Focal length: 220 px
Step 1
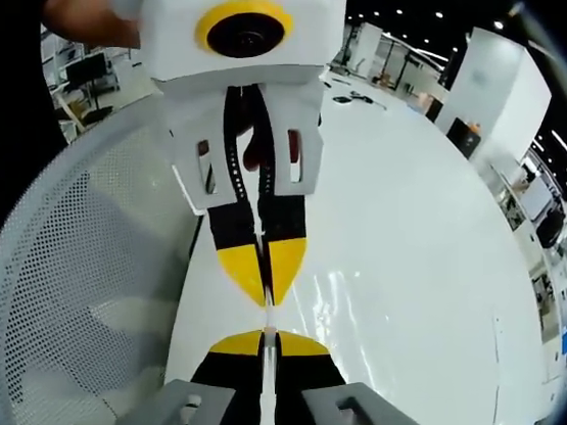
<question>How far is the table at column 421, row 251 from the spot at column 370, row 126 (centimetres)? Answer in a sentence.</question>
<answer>A string stretched from the table at column 421, row 251 to the spot at column 370, row 126 would measure 48.9 cm.</answer>
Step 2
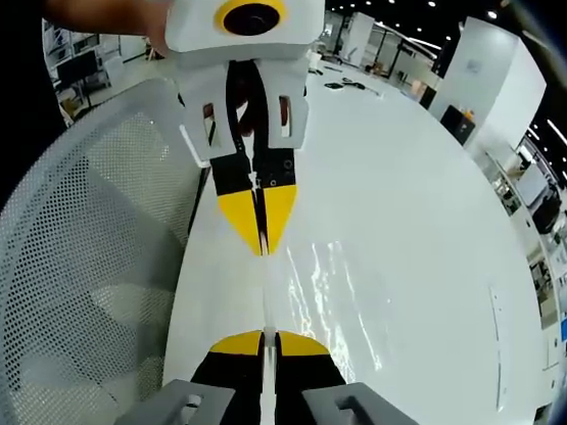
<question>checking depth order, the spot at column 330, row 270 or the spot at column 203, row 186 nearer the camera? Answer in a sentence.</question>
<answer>In this photo, of the spot at column 330, row 270 and the spot at column 203, row 186, the one closer to the camera is the spot at column 330, row 270.</answer>
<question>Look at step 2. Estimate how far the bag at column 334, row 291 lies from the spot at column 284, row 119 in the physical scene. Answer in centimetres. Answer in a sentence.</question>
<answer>From the spot at column 284, row 119 to the bag at column 334, row 291 it is 18.7 cm.</answer>
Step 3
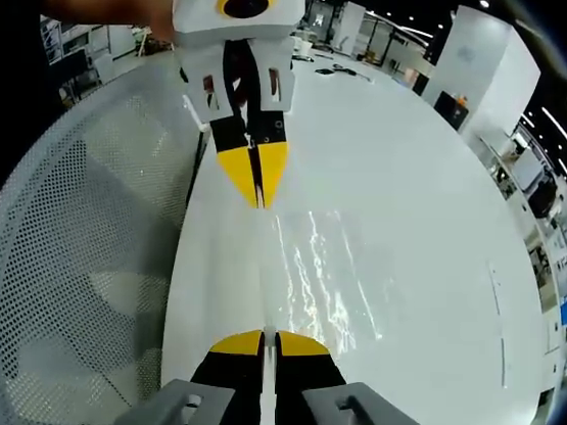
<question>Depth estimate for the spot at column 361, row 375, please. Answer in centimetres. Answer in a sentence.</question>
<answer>From the lens, the spot at column 361, row 375 is about 16.3 cm away.</answer>
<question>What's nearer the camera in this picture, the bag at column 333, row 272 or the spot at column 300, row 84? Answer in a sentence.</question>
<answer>The nearer to the camera, of the bag at column 333, row 272 and the spot at column 300, row 84, is the bag at column 333, row 272.</answer>
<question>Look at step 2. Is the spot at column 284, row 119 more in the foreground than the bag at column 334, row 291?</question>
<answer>yes</answer>
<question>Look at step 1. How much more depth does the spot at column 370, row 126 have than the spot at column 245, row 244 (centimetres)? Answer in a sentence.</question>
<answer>From the camera, the spot at column 370, row 126 is more distant than the spot at column 245, row 244 by 52.8 cm.</answer>
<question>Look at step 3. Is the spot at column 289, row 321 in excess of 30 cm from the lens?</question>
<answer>no</answer>
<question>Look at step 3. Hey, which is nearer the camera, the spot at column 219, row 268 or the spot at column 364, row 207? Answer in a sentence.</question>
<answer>Weighing the spot at column 219, row 268 against the spot at column 364, row 207 for camera distance, the nearer is the spot at column 219, row 268.</answer>
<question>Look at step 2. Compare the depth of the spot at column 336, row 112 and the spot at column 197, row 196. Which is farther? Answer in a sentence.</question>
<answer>Measured from the camera, the farther of the spot at column 336, row 112 and the spot at column 197, row 196 is the spot at column 336, row 112.</answer>
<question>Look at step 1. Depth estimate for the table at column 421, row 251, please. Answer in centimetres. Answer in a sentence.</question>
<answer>The z-distance from the camera to the table at column 421, row 251 is 31.9 cm.</answer>
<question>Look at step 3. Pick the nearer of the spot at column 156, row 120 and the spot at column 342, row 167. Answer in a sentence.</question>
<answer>Depth-wise, of the spot at column 156, row 120 and the spot at column 342, row 167, the nearer is the spot at column 156, row 120.</answer>
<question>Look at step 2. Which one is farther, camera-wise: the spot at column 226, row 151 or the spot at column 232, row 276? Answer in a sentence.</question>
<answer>Of the spot at column 226, row 151 and the spot at column 232, row 276, the more distant from the viewpoint is the spot at column 232, row 276.</answer>
